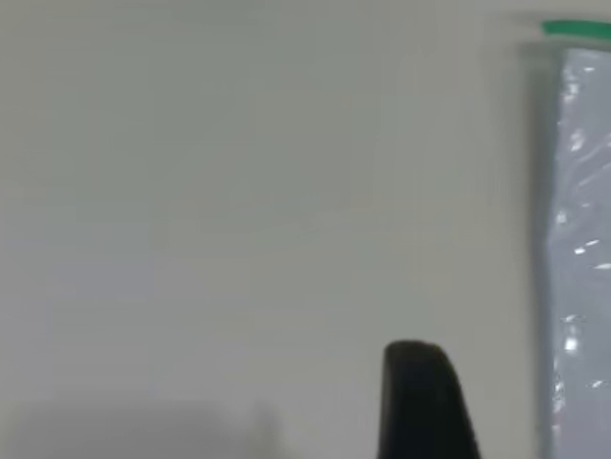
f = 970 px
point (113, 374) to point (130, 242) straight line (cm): 7
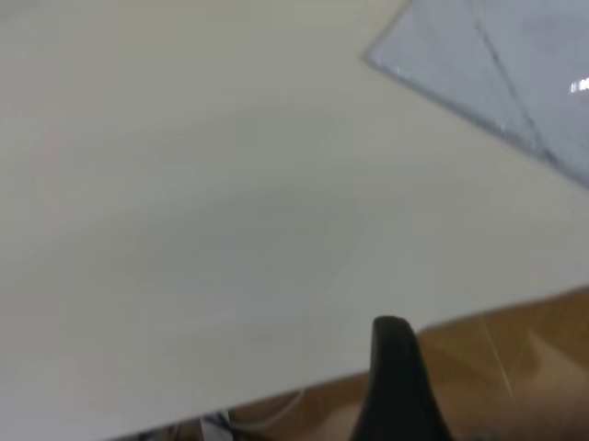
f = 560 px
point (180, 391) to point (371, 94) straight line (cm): 34
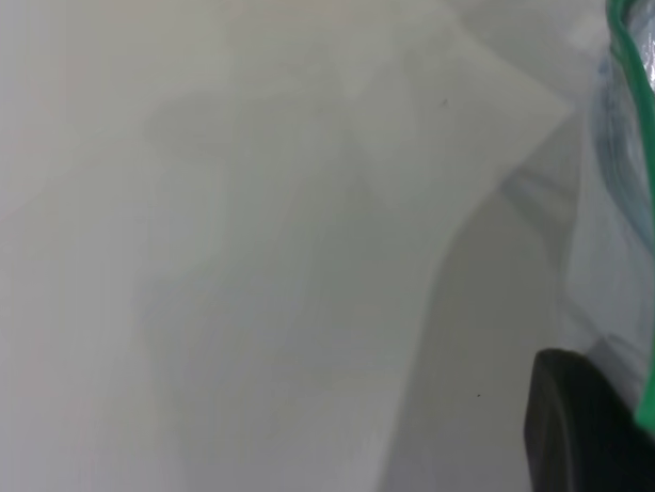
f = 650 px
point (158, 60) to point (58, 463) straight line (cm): 21
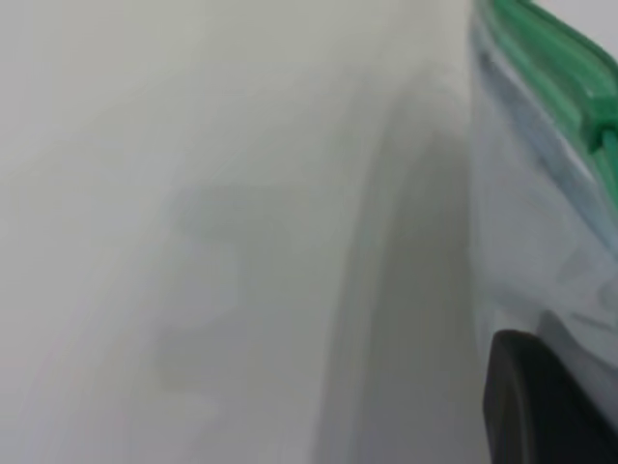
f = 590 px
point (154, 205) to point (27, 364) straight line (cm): 10
